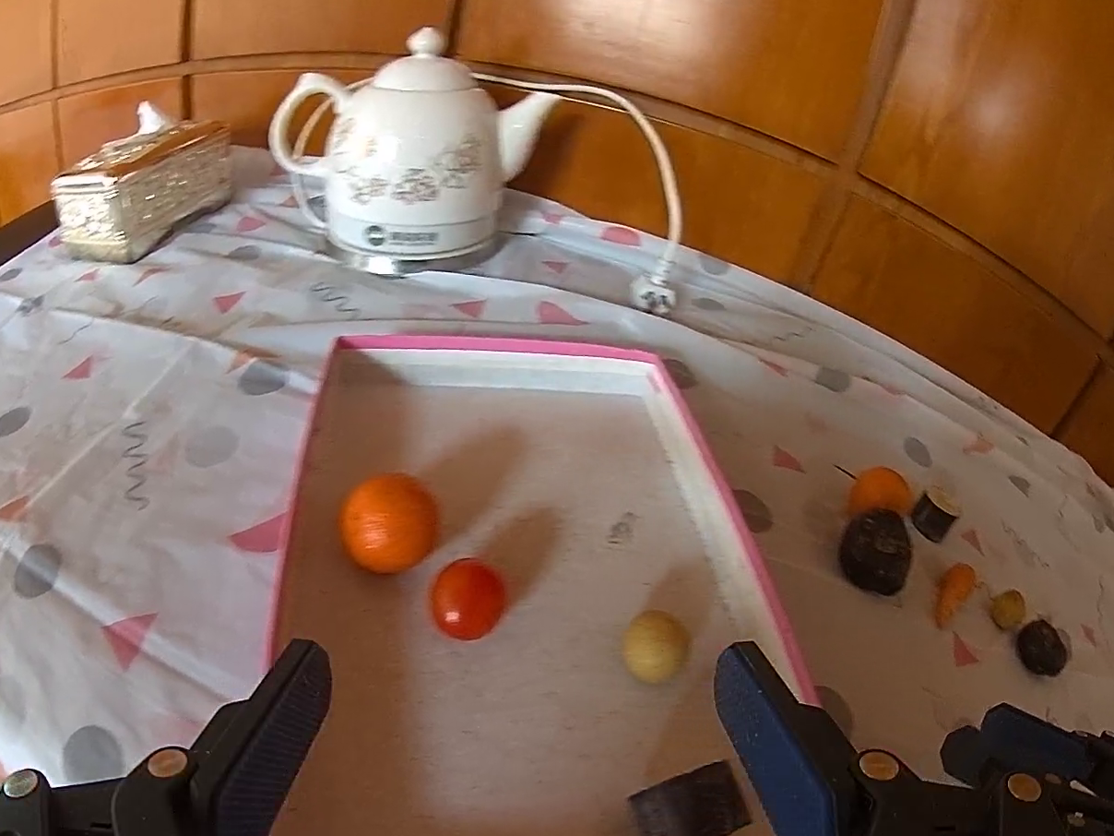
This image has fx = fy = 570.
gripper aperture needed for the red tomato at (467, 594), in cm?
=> 2.7 cm, roughly.
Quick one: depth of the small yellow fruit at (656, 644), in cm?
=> Looks like 19.8 cm.
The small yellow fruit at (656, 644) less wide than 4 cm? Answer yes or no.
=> yes
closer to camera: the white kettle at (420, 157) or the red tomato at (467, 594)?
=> It looks like the red tomato is nearer.
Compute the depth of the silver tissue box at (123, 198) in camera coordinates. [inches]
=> Around 14.1 in.
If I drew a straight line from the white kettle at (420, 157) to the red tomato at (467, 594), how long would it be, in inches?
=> roughly 12.7 in
